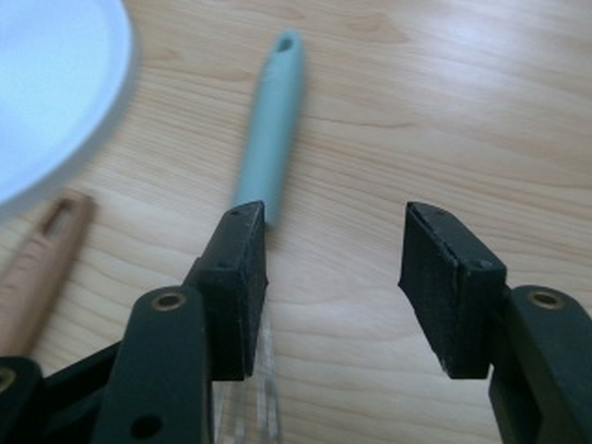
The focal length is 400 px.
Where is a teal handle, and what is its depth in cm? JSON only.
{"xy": [282, 86], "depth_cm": 20.5}
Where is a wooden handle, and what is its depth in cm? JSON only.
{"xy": [6, 324], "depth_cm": 16.0}
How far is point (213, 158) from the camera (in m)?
0.214
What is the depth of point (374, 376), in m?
0.171
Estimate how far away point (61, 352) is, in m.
0.173
